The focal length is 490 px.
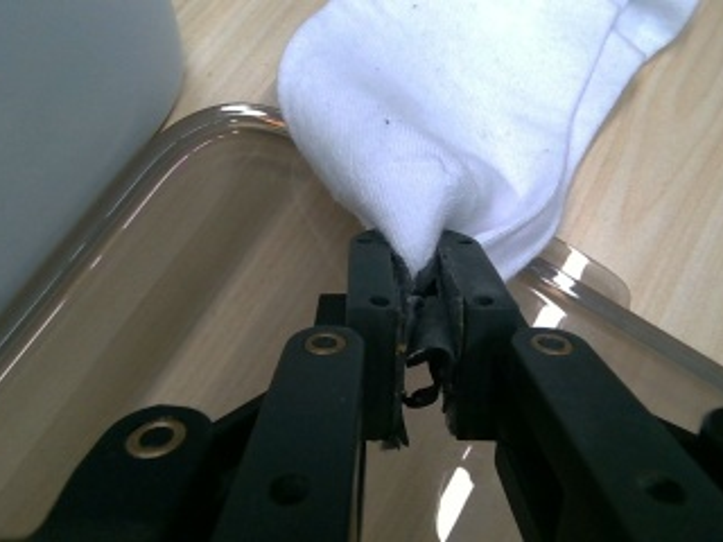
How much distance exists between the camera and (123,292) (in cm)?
13.5

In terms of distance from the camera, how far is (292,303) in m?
0.137

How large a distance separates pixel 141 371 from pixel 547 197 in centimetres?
11.4

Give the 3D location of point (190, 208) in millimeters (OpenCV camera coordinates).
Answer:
(-49, -18, 142)

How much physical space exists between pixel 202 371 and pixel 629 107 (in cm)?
16.0

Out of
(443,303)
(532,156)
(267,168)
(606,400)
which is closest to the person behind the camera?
(606,400)

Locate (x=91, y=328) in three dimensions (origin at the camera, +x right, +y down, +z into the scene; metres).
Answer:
(-0.071, 0.015, 0.132)

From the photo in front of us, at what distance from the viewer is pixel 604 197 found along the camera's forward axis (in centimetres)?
15.3

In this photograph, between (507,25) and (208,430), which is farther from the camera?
(507,25)

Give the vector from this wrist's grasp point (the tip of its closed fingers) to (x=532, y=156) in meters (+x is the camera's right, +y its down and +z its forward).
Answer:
(0.031, -0.037, 0.013)

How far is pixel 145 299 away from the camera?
135 millimetres

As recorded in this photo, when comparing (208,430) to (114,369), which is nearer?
(208,430)

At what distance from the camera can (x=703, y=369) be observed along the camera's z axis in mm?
137

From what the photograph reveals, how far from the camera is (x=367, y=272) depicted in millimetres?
86

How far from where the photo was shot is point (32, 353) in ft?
0.423

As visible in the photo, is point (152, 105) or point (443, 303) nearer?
point (443, 303)

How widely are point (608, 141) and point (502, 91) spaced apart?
0.049 m

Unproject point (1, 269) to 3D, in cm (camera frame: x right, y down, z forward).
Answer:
(-8.5, 0.0, 11.7)

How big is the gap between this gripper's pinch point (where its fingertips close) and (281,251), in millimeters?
47

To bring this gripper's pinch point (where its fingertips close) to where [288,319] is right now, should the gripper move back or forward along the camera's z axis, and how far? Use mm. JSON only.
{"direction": "forward", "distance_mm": 23}

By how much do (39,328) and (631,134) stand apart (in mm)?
187

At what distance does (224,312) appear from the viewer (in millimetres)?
135

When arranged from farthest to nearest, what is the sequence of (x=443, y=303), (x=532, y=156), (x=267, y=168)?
(x=267, y=168), (x=532, y=156), (x=443, y=303)

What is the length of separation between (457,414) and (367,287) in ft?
0.084

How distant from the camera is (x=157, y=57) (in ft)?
0.428

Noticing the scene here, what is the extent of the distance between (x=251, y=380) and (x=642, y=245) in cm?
12.4

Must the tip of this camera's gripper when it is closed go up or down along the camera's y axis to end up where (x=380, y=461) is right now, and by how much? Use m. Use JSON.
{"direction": "down", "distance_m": 0.042}
